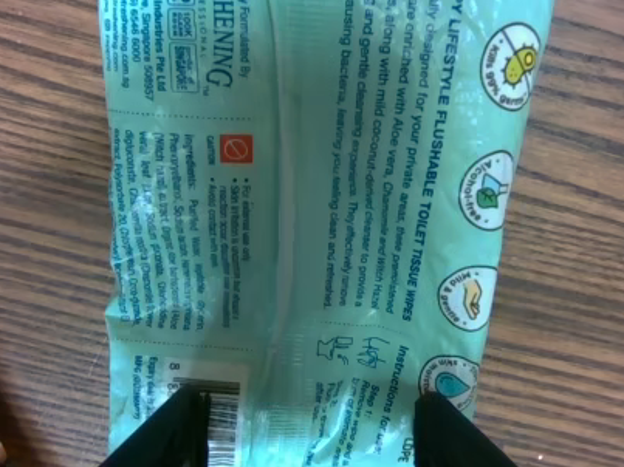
Q: I need the approach-axis distance from the fingertips to the teal packet at pixel (319, 79). In centimetres, please.
A: 0.6 cm
Q: Gripper-frame vertical error to the teal packet at pixel (319, 79) in centimetres?
A: 6.1 cm up
